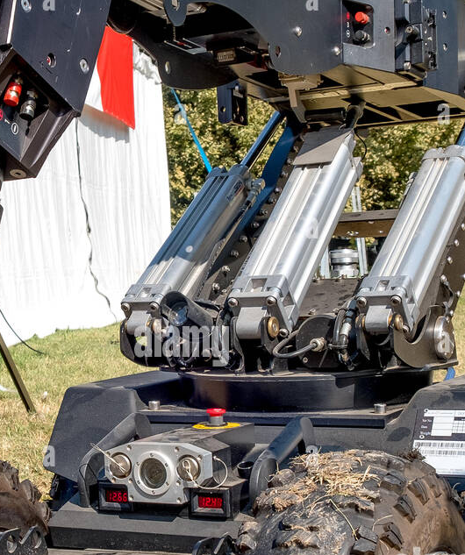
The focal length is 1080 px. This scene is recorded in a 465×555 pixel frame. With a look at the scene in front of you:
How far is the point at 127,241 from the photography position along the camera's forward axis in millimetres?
19136

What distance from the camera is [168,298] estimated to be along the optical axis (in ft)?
13.3

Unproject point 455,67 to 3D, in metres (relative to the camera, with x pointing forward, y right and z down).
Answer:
(4.58, 0.91, -0.86)

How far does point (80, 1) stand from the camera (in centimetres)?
261

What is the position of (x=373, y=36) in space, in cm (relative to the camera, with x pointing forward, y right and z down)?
(408, 51, -87)

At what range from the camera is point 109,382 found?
4.12 m

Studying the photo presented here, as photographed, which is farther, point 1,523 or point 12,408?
point 12,408

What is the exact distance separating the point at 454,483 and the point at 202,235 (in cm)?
141

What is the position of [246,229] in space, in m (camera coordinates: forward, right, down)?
(4.40, 0.05, -0.19)

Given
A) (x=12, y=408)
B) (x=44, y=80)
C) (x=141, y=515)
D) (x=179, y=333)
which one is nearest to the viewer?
(x=44, y=80)

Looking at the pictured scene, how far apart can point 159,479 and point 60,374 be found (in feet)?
28.3

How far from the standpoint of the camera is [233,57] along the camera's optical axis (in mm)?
3634

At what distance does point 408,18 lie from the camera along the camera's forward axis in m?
4.22

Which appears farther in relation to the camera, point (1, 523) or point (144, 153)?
point (144, 153)

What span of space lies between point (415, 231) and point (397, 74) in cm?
63

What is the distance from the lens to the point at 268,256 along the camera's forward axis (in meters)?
3.86

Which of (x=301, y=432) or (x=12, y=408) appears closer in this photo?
(x=301, y=432)

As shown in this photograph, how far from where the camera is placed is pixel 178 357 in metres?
3.96

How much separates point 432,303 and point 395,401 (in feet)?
1.26

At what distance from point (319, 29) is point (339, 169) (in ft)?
1.90

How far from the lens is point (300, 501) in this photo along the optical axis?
2751 mm

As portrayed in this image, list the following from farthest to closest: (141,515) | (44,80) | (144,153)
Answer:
(144,153), (141,515), (44,80)

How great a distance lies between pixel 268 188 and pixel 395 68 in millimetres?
693
